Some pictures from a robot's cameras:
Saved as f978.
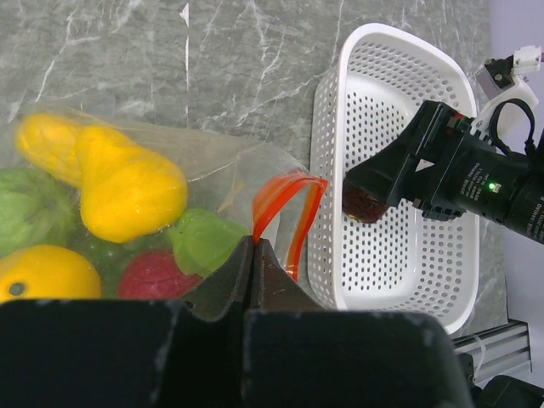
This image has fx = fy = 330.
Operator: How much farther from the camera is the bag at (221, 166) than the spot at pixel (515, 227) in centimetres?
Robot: 9.5 centimetres farther.
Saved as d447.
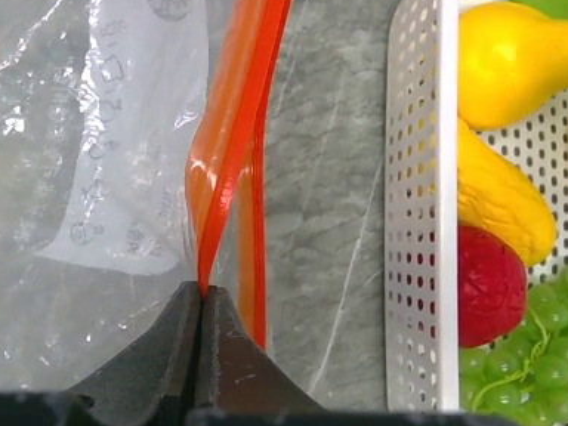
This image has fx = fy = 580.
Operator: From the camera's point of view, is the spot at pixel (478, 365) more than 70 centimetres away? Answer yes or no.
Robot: no
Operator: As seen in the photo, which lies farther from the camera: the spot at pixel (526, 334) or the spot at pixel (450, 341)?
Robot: The spot at pixel (526, 334) is farther.
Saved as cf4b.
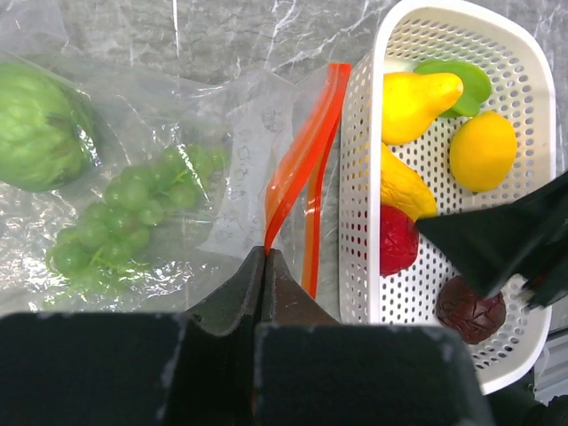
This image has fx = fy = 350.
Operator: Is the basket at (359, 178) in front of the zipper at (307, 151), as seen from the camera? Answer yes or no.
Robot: no
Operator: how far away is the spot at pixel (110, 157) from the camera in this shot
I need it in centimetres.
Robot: Looks like 26.9 centimetres.
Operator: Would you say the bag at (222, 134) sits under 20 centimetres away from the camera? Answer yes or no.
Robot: no
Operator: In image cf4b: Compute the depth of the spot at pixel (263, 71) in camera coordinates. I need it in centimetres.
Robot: 32.1 centimetres from the camera.
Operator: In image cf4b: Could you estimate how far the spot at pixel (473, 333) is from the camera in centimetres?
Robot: Looks like 36.3 centimetres.
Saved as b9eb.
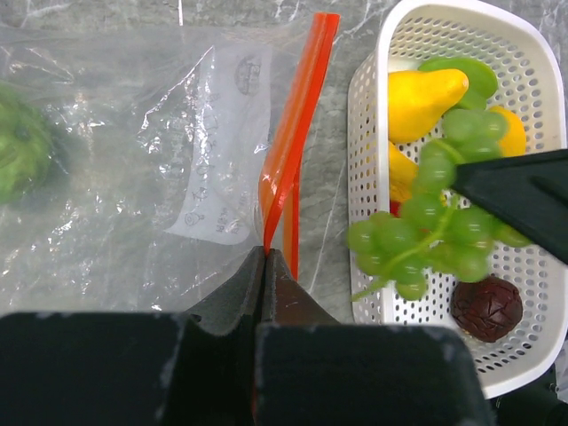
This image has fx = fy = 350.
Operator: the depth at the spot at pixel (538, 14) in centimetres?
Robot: Depth: 48.7 centimetres.
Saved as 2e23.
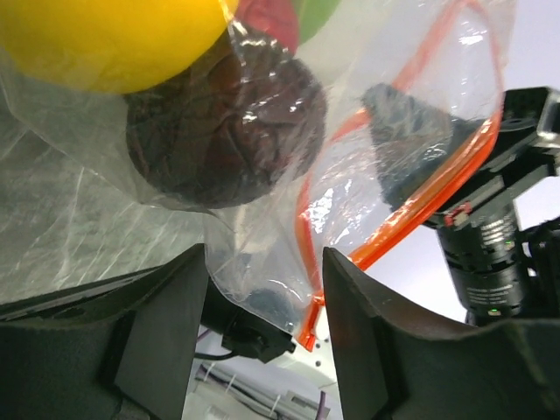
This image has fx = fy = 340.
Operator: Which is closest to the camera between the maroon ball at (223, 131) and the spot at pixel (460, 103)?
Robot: The maroon ball at (223, 131) is nearer.
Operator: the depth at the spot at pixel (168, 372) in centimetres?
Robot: Around 9.9 centimetres.
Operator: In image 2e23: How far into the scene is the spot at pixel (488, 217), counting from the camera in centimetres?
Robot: Depth: 23.0 centimetres.
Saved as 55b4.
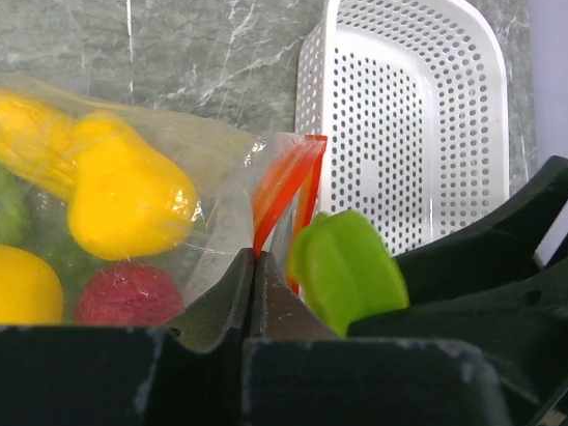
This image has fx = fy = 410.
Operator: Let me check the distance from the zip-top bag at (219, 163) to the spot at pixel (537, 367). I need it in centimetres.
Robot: approx 27.3 centimetres
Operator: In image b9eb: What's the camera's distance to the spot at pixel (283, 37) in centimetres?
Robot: Estimated at 33.2 centimetres.
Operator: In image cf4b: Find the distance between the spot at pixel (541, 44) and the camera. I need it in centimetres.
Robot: It's roughly 49.7 centimetres from the lens.
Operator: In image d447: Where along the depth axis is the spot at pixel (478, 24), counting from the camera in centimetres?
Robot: Roughly 31.9 centimetres from the viewpoint.
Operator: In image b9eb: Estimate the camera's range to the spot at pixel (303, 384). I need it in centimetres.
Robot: It's about 3.0 centimetres away.
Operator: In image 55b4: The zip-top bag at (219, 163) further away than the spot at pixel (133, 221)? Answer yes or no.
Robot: yes
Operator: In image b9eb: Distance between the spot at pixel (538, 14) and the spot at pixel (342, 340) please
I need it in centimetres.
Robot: Roughly 64.9 centimetres in a straight line.
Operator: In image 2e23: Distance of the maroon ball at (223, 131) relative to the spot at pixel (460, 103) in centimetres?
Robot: About 12.8 centimetres.
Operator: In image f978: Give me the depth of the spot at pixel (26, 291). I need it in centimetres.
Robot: The depth is 21.3 centimetres.
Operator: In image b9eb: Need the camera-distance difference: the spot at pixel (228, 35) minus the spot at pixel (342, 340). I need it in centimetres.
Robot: Roughly 28.0 centimetres.
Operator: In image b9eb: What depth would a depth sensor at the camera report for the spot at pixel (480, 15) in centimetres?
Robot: The spot at pixel (480, 15) sits about 31.6 centimetres away.
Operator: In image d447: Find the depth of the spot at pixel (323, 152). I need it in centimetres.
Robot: Approximately 34.3 centimetres.
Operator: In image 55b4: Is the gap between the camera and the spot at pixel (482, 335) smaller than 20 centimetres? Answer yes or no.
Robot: yes
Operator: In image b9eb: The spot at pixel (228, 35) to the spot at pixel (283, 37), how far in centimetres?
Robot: The distance is about 5.5 centimetres.
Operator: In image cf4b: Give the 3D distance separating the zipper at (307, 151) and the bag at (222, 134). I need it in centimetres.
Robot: Around 18.0 centimetres, point to point.
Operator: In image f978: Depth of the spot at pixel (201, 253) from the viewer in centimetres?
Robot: Estimated at 26.1 centimetres.
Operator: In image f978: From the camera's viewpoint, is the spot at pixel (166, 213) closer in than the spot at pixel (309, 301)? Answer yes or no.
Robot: no
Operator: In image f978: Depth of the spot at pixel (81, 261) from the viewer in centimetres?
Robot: Its depth is about 23.9 centimetres.
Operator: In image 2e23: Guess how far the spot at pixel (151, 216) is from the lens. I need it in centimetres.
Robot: It's roughly 30.4 centimetres from the lens.
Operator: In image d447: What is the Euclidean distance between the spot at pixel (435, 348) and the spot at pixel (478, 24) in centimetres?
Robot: That's roughly 17.3 centimetres.
